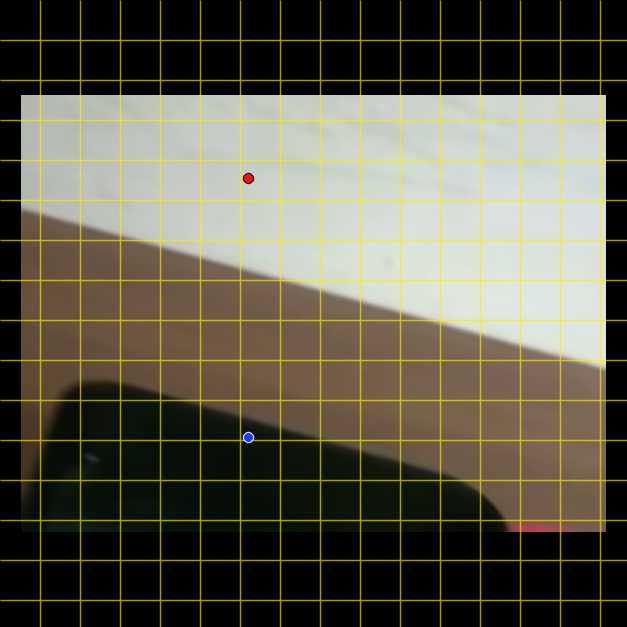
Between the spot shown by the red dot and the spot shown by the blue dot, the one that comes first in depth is the spot shown by the blue dot.
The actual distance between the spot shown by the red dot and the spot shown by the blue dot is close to 25.9 centimetres.
